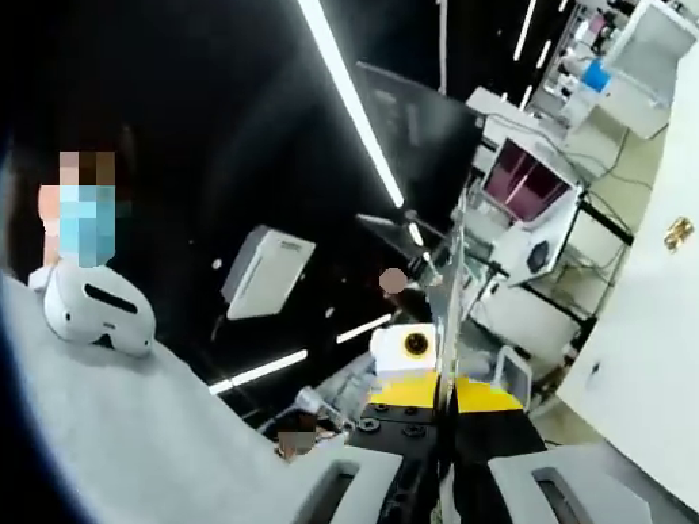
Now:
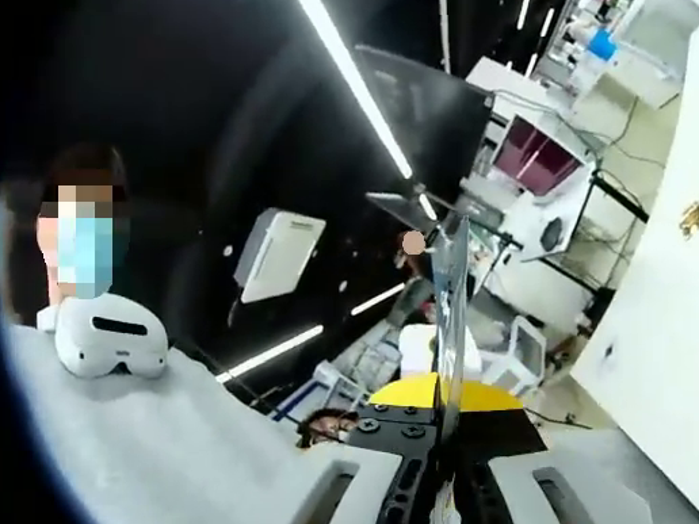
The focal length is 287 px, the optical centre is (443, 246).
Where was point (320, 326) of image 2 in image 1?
[304, 352]
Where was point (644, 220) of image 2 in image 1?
[629, 242]
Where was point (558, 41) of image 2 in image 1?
[553, 73]
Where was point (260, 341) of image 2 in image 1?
[244, 359]
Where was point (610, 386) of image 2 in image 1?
[596, 403]
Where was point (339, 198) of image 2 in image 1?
[329, 221]
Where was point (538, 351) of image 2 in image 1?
[524, 381]
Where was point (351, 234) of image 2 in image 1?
[339, 260]
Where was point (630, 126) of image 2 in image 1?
[620, 158]
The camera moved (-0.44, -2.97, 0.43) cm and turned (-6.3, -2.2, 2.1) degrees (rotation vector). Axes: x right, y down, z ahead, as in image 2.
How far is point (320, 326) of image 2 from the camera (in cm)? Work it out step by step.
Same point in image 1: (304, 352)
Lens distortion: too large to triangulate
Depth ≈ 455.0 cm
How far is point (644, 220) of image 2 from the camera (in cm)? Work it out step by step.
Same point in image 1: (629, 242)
Lens distortion: too large to triangulate
Depth ≈ 78.6 cm
